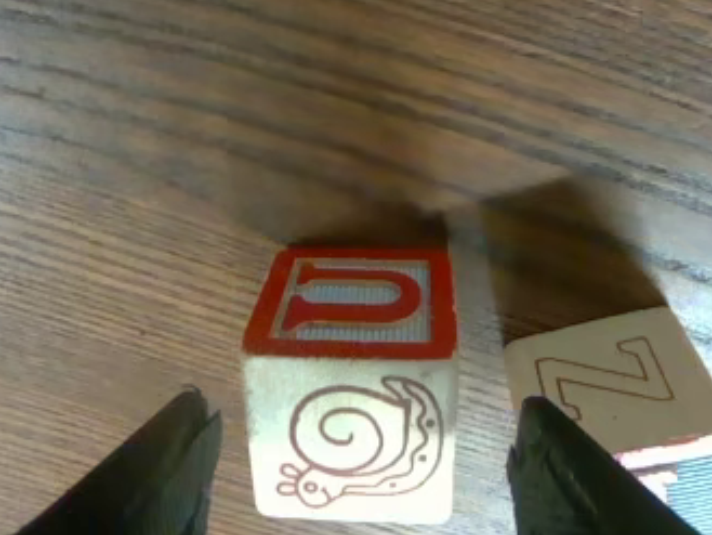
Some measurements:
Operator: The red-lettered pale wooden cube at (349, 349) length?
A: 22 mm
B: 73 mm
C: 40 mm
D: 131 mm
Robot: C
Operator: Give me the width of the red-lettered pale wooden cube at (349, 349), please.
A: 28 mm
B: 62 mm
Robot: A
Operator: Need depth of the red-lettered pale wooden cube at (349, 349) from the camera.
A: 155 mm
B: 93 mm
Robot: B
